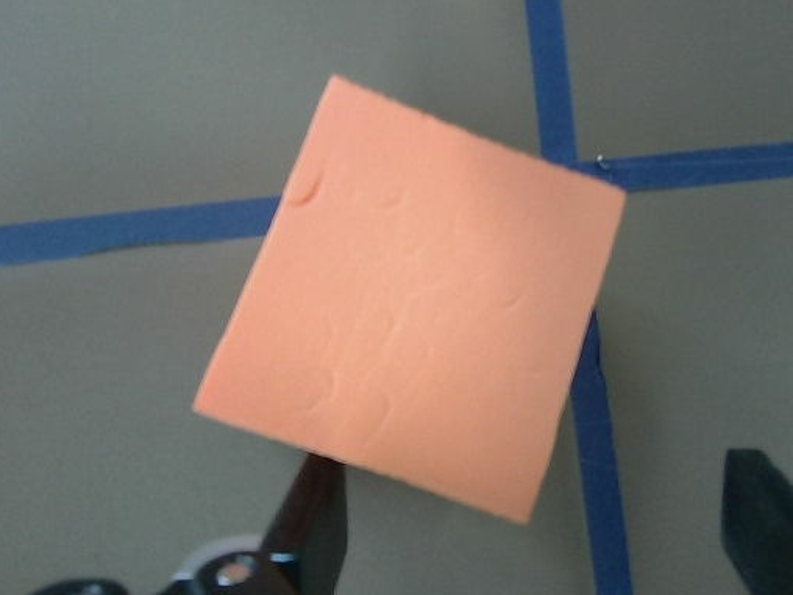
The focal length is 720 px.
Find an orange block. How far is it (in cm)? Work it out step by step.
Pixel: (416, 295)
Opposite edges: (359, 466), (489, 141)
Size in pixels = sqrt((489 - 359)^2 + (466 - 141)^2) = 350 px
Actual size: about 6.5 cm
Depth = focal length * actual size / size in pixels = 720 * 6.5 / 350 = 13.4 cm
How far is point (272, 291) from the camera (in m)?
0.131
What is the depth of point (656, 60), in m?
0.211
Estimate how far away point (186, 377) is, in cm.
18.2
